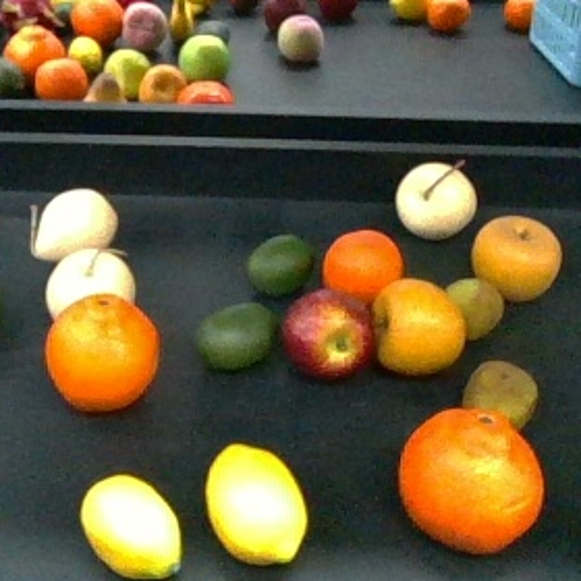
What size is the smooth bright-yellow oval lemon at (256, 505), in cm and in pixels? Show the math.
Real size ≈ 8.2 cm
Edges: (256, 447), (256, 565)
Size in pixels = 565 − 447 = 118 px
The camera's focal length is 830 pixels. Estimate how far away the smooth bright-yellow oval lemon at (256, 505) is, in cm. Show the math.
Distance from the camera = focal length × real size ÷ size in pixels = 830 × 8.2 ÷ 118 = 57.7 cm
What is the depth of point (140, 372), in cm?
70.0
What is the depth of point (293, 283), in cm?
86.6
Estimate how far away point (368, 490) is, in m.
0.65
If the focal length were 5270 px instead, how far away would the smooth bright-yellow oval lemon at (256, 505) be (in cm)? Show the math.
Distance from the camera = focal length × real size ÷ size in pixels = 5270 × 8.2 ÷ 118 = 366.2 cm
